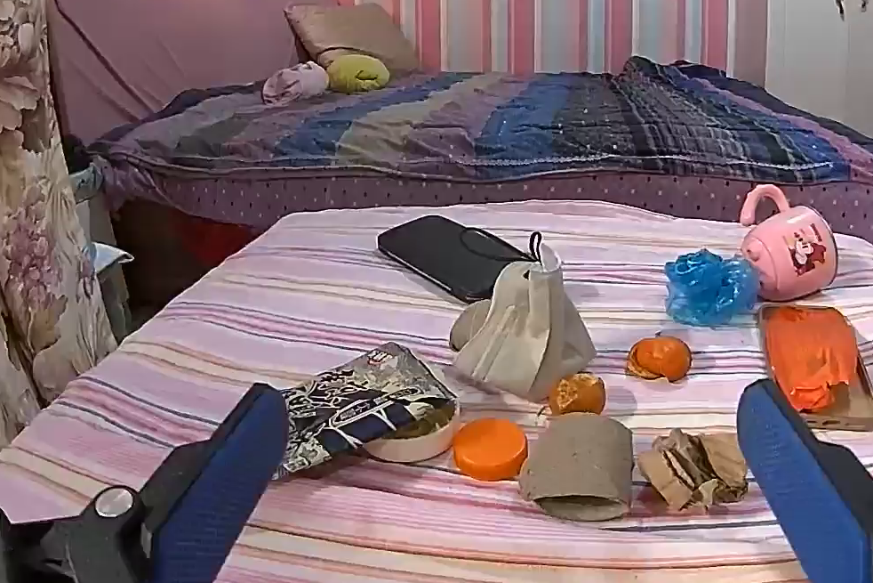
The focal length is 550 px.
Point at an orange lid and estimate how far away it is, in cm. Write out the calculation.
Pixel: (492, 449)
Endpoints: (452, 449), (526, 449)
Apparent size = 526 - 452 = 74 px
Real size: about 3.9 cm
Depth = focal length * real size / apparent size = 550 * 3.9 / 74 = 29.0 cm
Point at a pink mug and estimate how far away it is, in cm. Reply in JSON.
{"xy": [788, 248], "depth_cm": 41.8}
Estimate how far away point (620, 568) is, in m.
0.206
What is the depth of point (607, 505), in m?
0.240
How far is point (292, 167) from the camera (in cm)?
112.1
